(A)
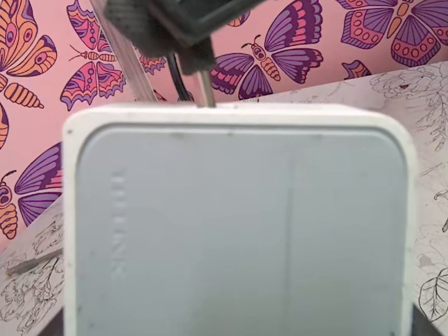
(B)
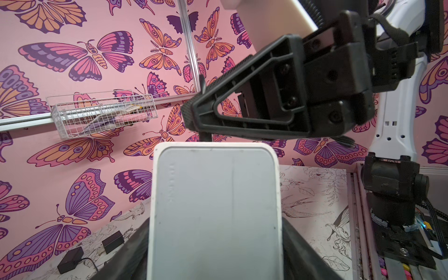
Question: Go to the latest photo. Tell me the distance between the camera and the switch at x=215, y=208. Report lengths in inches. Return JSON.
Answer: {"value_in": 2.8}

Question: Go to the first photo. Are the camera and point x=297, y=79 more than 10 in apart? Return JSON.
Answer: {"value": true}

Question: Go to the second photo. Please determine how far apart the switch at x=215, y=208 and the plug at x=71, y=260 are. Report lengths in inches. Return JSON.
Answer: {"value_in": 23.1}

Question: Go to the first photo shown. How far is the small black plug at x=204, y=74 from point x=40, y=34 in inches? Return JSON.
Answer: {"value_in": 32.2}

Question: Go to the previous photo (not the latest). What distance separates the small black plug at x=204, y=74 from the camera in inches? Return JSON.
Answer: {"value_in": 3.4}

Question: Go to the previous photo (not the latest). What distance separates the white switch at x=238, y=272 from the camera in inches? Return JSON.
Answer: {"value_in": 3.2}

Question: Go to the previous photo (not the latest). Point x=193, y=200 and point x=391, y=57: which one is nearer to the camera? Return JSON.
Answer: {"value": "point x=193, y=200"}

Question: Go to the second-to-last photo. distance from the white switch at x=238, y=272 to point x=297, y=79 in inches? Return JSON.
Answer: {"value_in": 29.9}

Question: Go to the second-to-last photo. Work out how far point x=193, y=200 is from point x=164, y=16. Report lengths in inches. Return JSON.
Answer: {"value_in": 1.3}

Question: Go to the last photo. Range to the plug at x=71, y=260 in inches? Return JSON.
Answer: {"value_in": 16.5}

